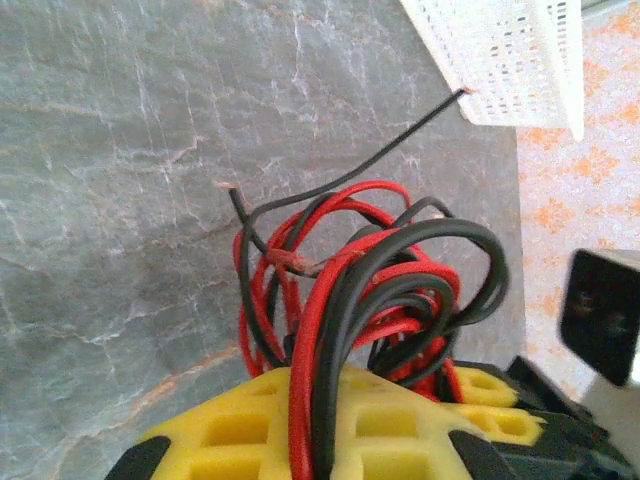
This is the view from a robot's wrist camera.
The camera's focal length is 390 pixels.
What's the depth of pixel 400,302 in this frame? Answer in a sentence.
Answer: It's roughly 95mm from the lens.
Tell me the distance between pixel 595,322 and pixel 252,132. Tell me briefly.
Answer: 169mm
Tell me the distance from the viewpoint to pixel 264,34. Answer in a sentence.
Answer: Pixel 264,34 sits about 211mm away.
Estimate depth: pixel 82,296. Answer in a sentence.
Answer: Pixel 82,296 sits about 135mm away.
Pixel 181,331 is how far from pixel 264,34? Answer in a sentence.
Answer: It's about 159mm.
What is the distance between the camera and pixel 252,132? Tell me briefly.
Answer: Somewhere near 200mm.
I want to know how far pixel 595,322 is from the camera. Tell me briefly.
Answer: 142mm, roughly.
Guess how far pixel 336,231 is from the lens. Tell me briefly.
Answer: Around 247mm.
